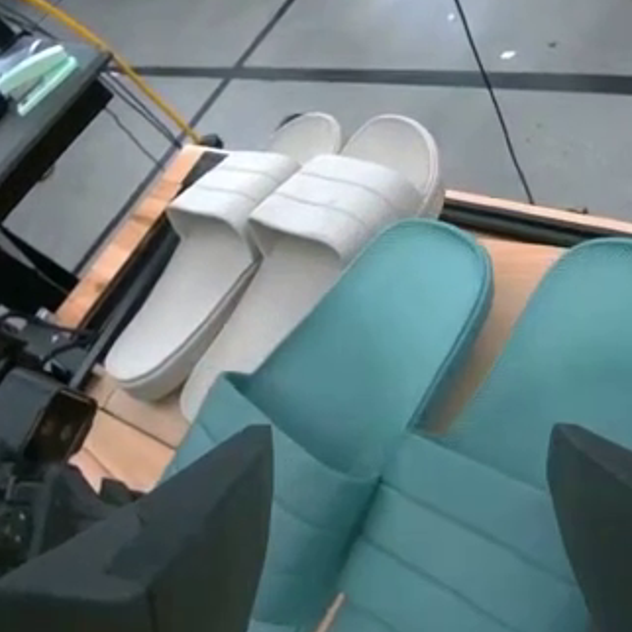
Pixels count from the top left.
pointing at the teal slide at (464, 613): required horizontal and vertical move 0.028 metres to the right, 0.122 metres down
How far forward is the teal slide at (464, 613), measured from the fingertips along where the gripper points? approximately 0.088 metres
